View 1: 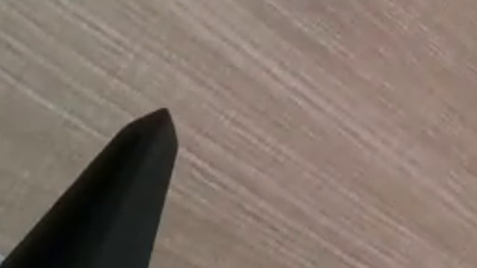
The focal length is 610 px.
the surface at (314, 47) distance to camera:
249 mm
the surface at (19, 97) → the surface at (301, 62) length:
107 mm
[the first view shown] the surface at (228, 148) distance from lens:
258 mm
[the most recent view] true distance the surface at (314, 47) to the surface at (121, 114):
80 mm
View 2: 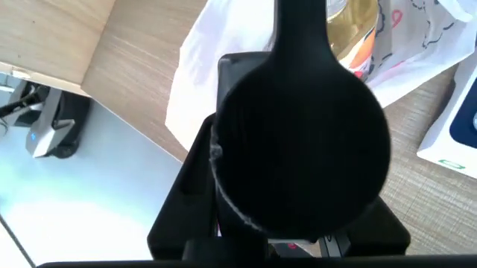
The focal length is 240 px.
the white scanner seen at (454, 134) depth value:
191 mm
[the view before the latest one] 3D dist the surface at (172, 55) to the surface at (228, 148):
43 mm
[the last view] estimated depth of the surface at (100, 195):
1523 mm
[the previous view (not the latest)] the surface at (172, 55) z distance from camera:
248 mm
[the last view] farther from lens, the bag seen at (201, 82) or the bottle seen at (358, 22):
the bag
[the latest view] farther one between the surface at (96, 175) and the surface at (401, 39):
the surface at (96, 175)
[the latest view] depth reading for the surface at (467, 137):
185 mm
